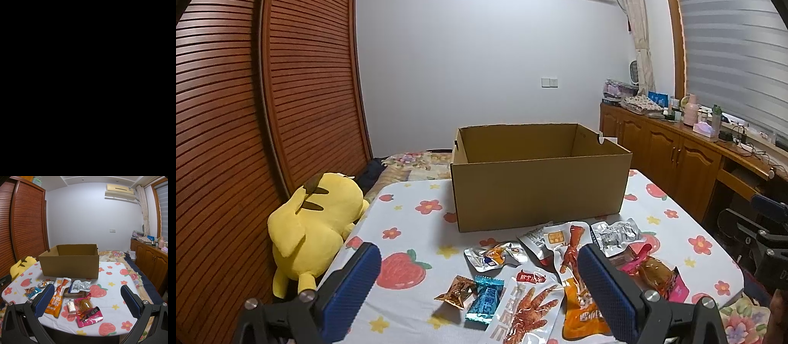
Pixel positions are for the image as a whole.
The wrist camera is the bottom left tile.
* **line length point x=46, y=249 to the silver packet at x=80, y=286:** 53.0 inches
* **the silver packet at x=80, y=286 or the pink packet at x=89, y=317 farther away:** The silver packet
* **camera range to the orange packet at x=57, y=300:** 9.2 inches
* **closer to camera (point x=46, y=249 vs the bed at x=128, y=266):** The bed at x=128, y=266
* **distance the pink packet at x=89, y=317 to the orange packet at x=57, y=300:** 4.7 inches
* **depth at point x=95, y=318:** 7.4 inches
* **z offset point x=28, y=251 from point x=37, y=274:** 18.7 inches
